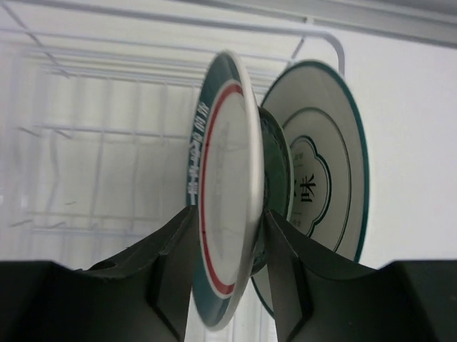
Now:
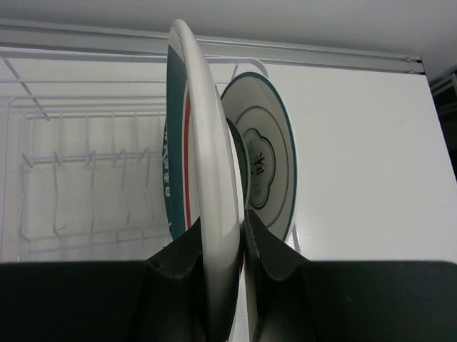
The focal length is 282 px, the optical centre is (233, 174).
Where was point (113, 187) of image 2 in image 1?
[129, 169]
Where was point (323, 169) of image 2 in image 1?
[386, 181]
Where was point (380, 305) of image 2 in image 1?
on the gripper
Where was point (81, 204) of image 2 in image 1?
[92, 183]
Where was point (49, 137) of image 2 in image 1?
[64, 99]
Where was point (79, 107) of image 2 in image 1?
[101, 65]
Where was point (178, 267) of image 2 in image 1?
on the gripper
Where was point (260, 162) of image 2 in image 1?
[309, 187]
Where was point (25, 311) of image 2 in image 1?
on the gripper
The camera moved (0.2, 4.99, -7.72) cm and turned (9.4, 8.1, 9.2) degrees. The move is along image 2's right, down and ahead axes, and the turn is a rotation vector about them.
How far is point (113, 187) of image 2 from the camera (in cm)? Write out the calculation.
Match in image 1: (129, 169)
Lens distortion: small
With the camera's turn undone = (129, 169) rotated by (-9.4, -8.1, -9.2) degrees = (83, 238)
Shift in y = 238 − 187 = 51 px
Pixels from centre = 238 − 174 = 64 px
Depth = (focal length × move down − pixels from centre × move ahead) / shift = (282 × 4.99 − 64 × (-7.72)) / 51 = (1407.18 − (-494.08)) / 51 = 1901.26 / 51 = 37.3 cm
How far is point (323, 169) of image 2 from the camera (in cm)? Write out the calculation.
Match in image 1: (386, 181)
Lens distortion: small
With the camera's turn undone = (386, 181) rotated by (-9.4, -8.1, -9.2) degrees = (342, 205)
Shift in y = 205 − 169 = 36 px
Pixels from centre = 205 − 174 = 31 px
Depth = (focal length × move down − pixels from centre × move ahead) / shift = (282 × 4.99 − 31 × (-7.72)) / 36 = (1407.18 − (-239.32)) / 36 = 1646.5 / 36 = 45.7 cm
